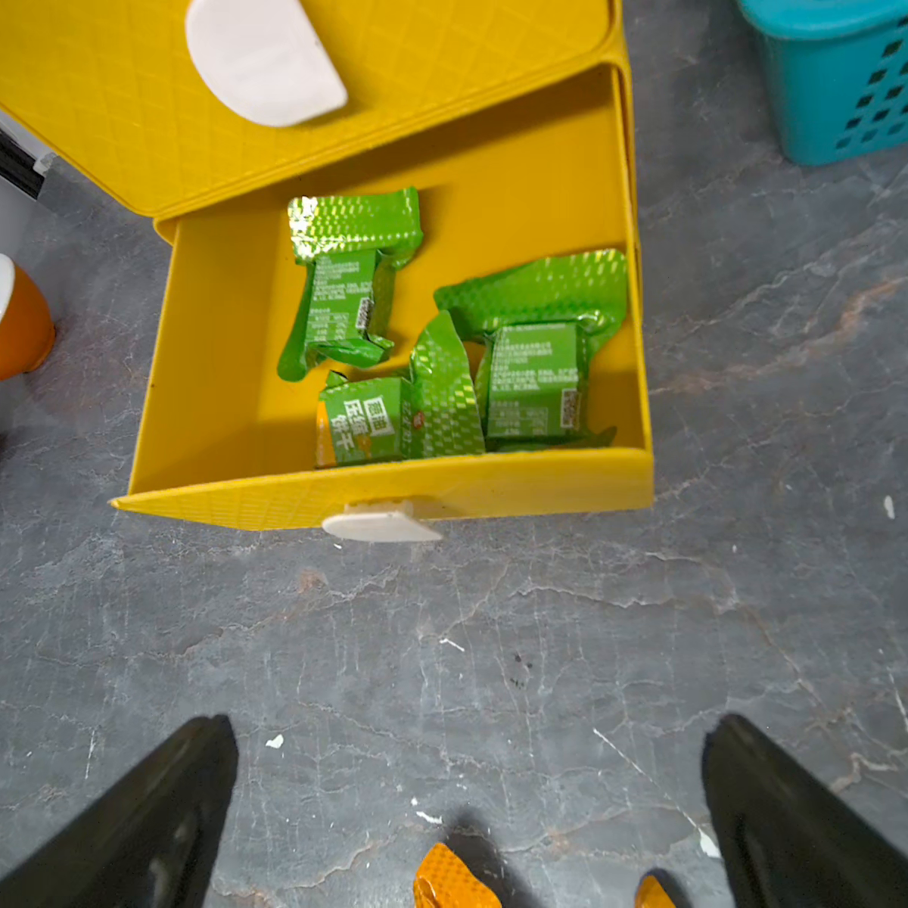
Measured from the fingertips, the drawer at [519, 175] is 21.4 cm away.
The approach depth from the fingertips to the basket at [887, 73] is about 19.0 cm.
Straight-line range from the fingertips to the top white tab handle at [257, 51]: 16.7 cm.
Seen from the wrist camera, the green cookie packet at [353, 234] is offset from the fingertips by 5.6 cm to the left.
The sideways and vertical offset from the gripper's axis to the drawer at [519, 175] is 2.1 cm to the right and 9.0 cm up.
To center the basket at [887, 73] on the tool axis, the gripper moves 17.1 cm to the right and 12.5 cm up.
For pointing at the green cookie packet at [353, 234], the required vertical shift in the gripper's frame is up.
